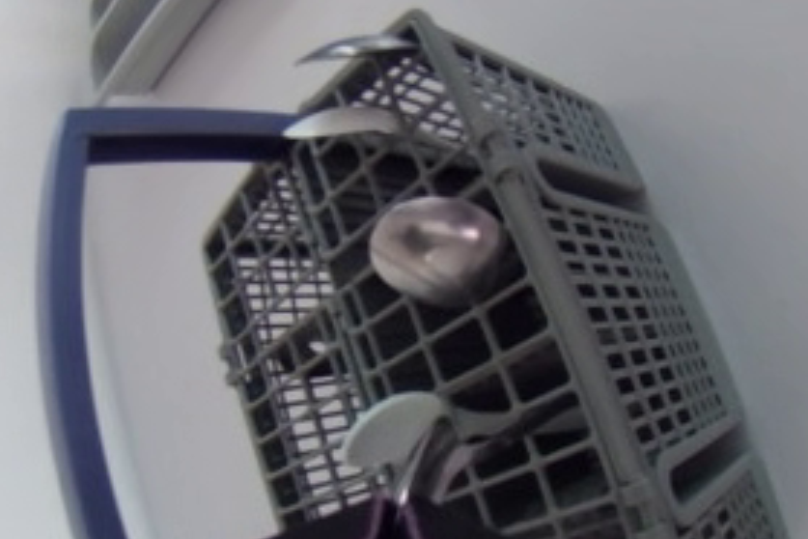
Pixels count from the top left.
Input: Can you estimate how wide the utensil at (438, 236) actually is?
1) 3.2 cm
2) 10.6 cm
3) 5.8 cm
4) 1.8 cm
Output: 1) 3.2 cm
